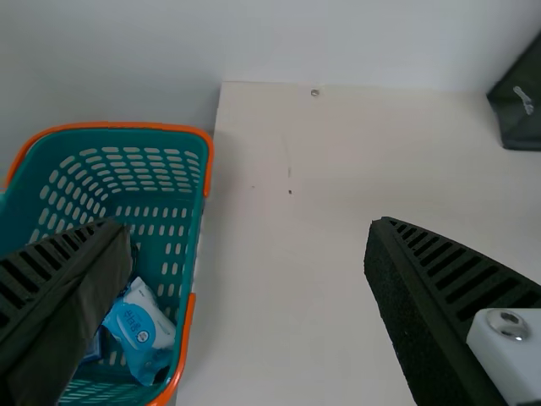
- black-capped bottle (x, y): not visible
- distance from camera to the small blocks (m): small blocks not found
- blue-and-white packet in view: yes
